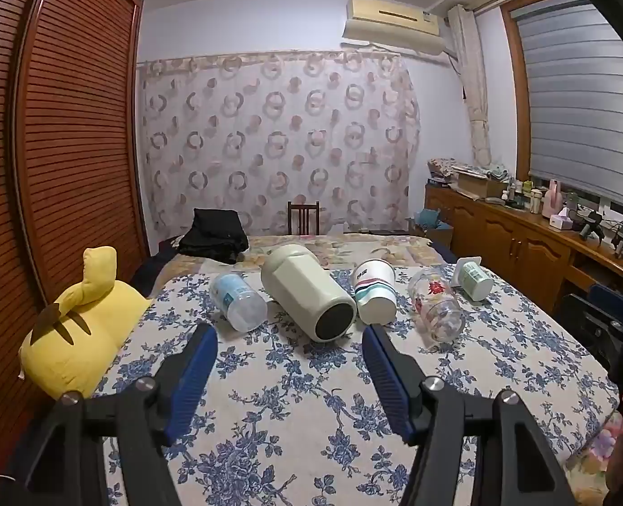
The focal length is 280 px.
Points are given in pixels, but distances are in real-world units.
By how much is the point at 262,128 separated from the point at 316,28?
0.982 metres

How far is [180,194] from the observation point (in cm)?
199.2

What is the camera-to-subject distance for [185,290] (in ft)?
1.437

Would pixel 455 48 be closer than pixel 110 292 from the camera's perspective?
No

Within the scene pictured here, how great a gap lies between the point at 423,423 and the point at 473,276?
42.0 cm

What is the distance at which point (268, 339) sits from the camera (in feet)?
1.089

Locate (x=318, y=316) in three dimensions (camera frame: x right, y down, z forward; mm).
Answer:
(8, 70, 299)

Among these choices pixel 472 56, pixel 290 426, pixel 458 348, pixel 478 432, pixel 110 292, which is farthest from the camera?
pixel 472 56

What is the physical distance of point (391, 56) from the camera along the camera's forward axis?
1794 millimetres

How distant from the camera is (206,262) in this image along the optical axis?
1.122 meters

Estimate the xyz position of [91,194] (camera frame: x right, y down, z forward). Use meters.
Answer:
(-0.773, -0.214, 0.737)

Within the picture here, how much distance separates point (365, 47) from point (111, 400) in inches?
97.45

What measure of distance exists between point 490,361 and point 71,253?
1046mm

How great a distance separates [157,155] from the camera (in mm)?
1852

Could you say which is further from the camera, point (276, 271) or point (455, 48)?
point (455, 48)

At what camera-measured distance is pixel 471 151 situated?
203.2 cm

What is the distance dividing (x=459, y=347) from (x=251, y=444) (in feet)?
0.897

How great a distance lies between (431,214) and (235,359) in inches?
81.87

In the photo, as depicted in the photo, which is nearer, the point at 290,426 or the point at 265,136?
the point at 290,426

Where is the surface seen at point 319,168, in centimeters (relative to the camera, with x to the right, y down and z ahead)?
(6.7, -65.6, 209.1)

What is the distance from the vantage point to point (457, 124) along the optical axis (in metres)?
2.066

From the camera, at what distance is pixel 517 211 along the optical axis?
1.350m

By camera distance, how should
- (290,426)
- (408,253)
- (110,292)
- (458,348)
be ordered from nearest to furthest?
(290,426)
(458,348)
(110,292)
(408,253)
